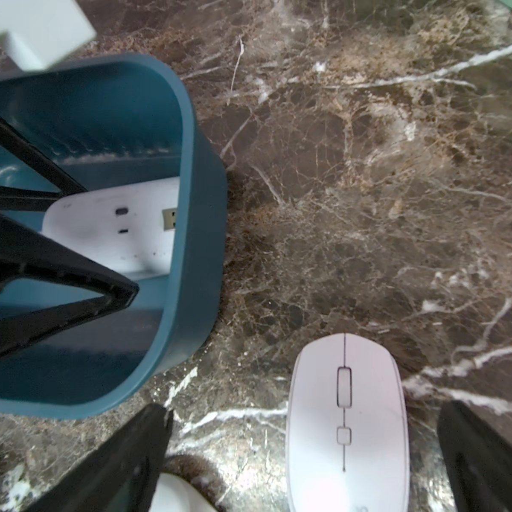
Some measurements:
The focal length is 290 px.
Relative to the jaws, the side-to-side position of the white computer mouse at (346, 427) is 0.8 in to the right.
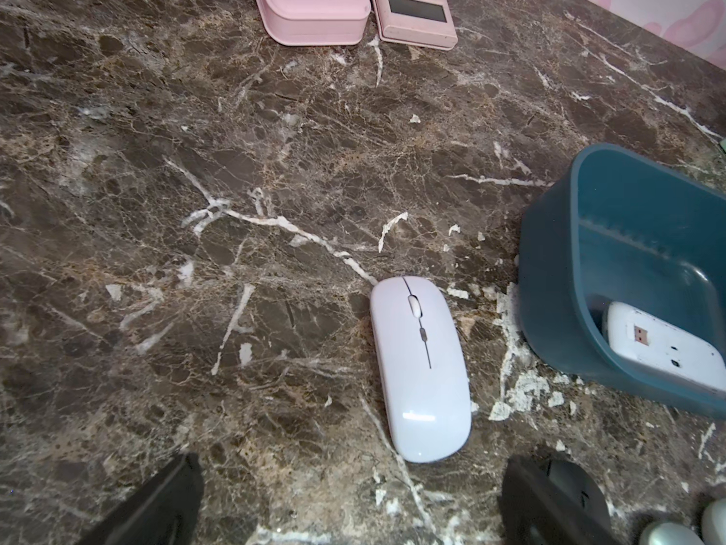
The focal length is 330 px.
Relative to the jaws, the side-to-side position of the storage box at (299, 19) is 1.5 in to the left.
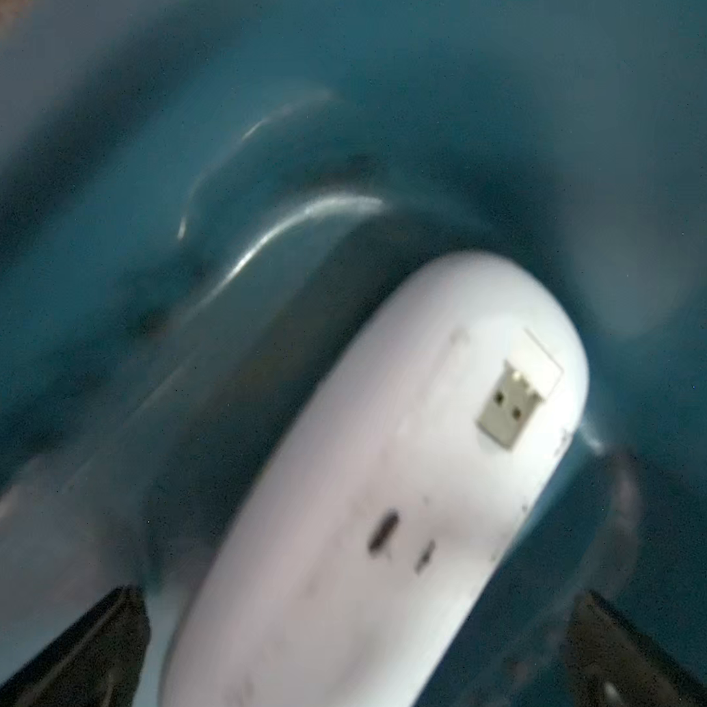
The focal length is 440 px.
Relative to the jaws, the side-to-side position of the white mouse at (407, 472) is 0.4 in to the right.
